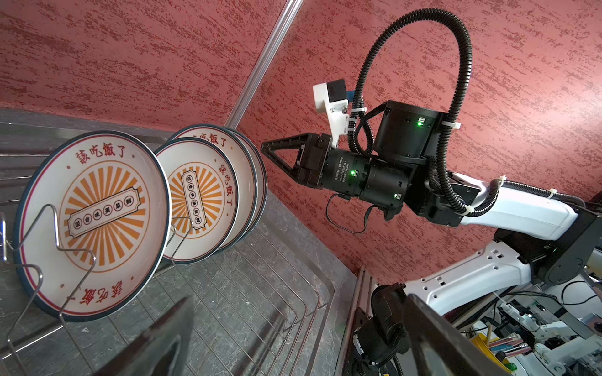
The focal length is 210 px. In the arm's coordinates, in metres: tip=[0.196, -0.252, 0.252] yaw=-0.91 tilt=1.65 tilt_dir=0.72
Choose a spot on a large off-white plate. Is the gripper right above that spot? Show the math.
Large off-white plate: pixel (201, 176)
Going straight down, the gripper lands: below the image
Gap right in the image ≈ -0.109 m
Gap up in the image ≈ 0.247 m
Image right, in the arm's axes = (cos(yaw), sin(yaw)) = (cos(-0.91), sin(-0.91)) = (0.614, -0.790)
Image up, in the arm's axes = (-sin(yaw), cos(yaw)) = (0.790, 0.614)
Move = gap right · image right + gap up · image up = -0.109 · (0.614, -0.790) + 0.247 · (0.790, 0.614) = (0.128, 0.238) m
New position = tip + move = (0.196, -0.252) + (0.128, 0.238) = (0.324, -0.014) m
Length of the move = √(0.128² + 0.238²) = 0.270 m
Lined up (within 0.02 m)? 0.270 ≥ 0.02, so no
